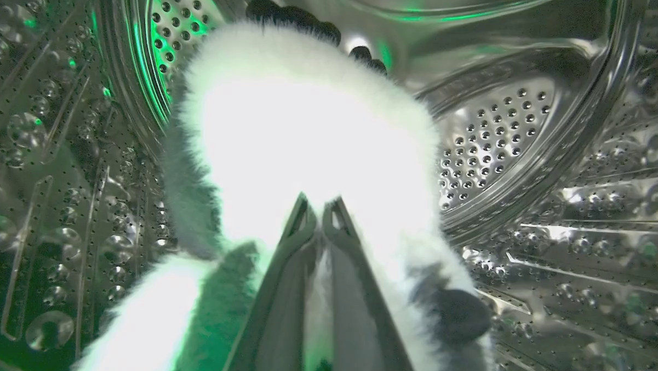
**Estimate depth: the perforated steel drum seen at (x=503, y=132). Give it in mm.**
314 mm

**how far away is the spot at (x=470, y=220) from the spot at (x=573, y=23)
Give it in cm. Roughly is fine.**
23 cm

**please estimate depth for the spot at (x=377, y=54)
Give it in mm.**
277 mm

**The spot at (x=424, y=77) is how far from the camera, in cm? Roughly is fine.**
29 cm

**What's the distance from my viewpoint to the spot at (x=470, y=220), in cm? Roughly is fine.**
35 cm

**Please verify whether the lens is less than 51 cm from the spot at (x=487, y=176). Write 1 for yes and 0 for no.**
1

